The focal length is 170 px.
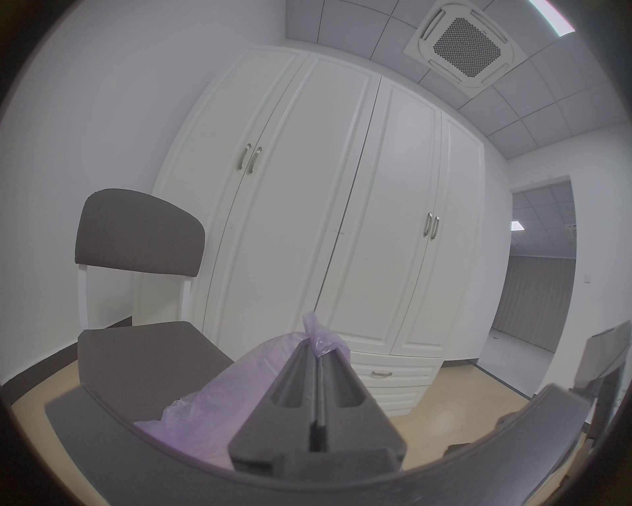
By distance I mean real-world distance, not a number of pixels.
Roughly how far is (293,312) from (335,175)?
533mm

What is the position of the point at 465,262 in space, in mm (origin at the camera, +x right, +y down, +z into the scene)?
(766, 43, 698)

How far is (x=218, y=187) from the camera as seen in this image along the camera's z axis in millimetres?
555

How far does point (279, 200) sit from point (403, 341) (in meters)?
0.791

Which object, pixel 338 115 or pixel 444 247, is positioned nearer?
pixel 338 115

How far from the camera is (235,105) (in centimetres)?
54.1

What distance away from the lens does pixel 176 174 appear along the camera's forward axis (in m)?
0.529

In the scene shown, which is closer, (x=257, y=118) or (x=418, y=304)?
(x=257, y=118)

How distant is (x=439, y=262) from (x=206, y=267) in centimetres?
98.0

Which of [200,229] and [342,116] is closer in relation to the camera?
[200,229]

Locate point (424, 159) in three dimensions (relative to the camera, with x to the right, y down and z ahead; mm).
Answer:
(503, -436, 646)

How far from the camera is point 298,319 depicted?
60.6 cm

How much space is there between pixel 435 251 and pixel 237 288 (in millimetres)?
837

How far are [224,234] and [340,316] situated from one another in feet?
1.726

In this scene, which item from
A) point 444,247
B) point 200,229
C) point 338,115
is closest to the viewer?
point 200,229

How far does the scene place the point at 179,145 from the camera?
522mm

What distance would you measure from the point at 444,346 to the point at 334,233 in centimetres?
85.5

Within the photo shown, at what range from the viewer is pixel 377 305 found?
0.647 metres

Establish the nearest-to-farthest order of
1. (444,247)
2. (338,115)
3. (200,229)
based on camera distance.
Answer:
(200,229) < (338,115) < (444,247)

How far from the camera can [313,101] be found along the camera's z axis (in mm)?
579

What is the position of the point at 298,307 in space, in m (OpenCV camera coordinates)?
(-0.064, 0.197, 0.609)

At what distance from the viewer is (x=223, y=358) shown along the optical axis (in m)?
0.387

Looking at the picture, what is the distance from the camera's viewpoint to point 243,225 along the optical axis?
57.3cm
